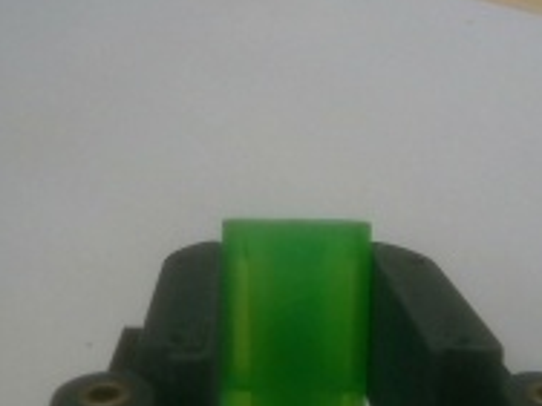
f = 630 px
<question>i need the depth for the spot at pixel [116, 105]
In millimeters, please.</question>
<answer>352mm.</answer>
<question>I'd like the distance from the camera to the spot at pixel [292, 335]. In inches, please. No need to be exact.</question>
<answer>4in.</answer>
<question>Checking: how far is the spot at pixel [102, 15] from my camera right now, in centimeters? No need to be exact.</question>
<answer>43cm.</answer>
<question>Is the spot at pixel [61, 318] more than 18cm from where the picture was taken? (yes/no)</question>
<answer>Yes.</answer>
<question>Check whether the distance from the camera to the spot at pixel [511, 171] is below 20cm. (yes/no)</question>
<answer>No.</answer>
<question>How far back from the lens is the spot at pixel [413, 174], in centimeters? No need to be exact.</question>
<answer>29cm.</answer>
